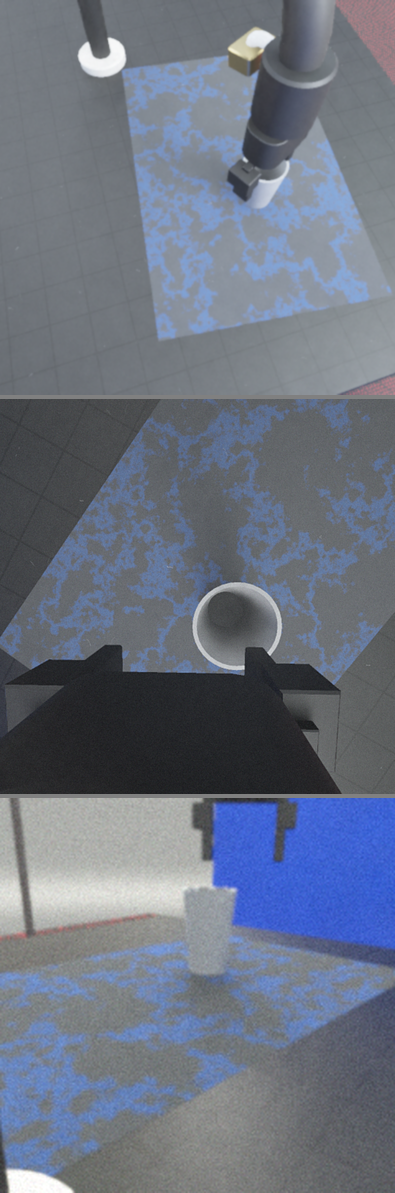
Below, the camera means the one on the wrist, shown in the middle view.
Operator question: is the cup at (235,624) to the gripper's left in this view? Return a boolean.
False

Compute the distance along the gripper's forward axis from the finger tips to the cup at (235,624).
12.6 centimeters from the fingertips.

